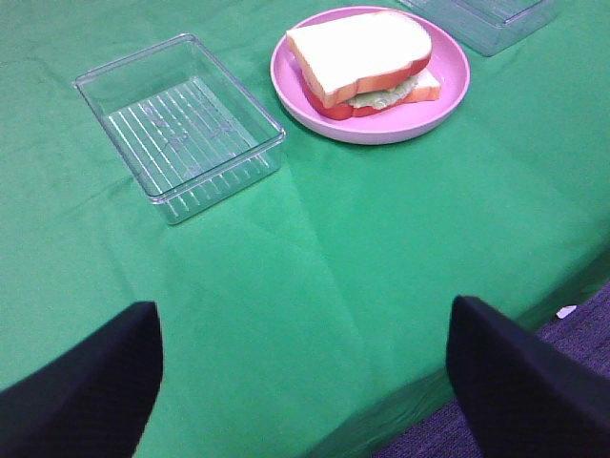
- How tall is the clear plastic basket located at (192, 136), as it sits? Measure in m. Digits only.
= 0.049
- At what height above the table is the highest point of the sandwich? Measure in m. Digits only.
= 0.058
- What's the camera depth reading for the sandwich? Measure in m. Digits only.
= 0.472
